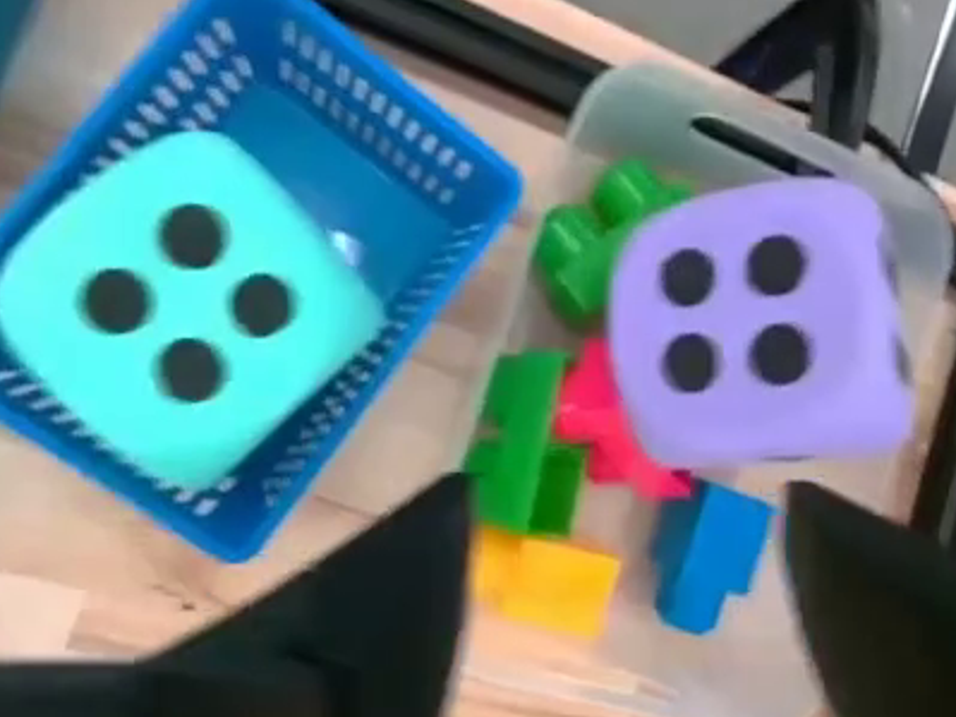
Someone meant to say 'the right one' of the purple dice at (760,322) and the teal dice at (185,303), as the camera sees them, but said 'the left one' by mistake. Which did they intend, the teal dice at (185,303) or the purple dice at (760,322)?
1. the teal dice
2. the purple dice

2

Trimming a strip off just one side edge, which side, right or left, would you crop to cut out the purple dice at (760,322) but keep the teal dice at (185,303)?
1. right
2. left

1

